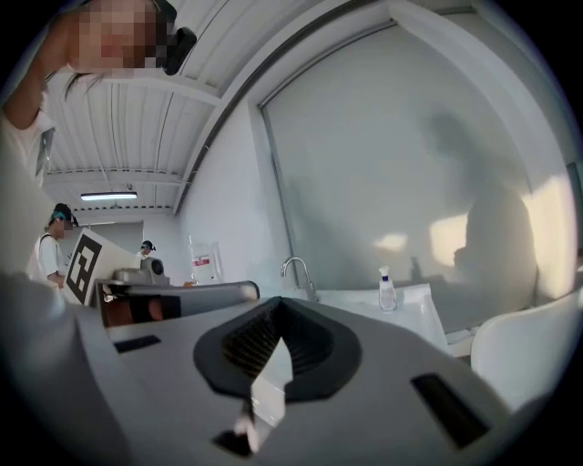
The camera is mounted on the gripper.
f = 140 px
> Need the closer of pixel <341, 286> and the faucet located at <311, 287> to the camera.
Closer: the faucet located at <311, 287>
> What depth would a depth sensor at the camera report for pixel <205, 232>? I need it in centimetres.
Looks like 178.8 cm.
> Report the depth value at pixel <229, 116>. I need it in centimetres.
About 127.7 cm from the camera.
